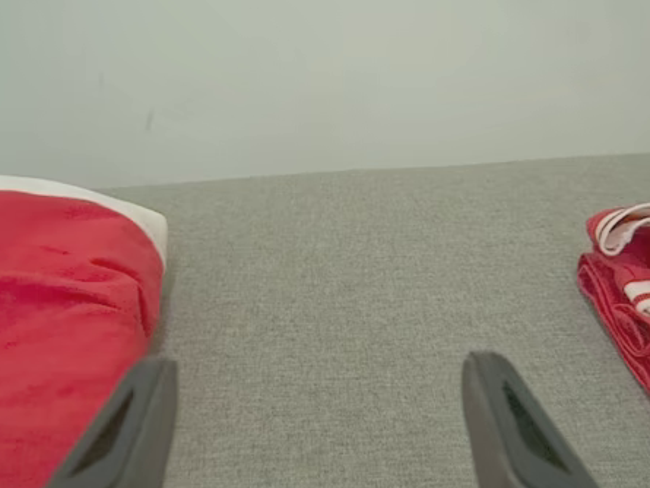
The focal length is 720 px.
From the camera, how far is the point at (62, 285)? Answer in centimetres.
26 cm
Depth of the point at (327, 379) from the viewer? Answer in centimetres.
27 cm
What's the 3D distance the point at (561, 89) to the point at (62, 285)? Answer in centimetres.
51 cm
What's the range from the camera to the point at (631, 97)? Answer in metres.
0.64 m
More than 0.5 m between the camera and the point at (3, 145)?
yes
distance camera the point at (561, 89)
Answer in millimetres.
641 mm
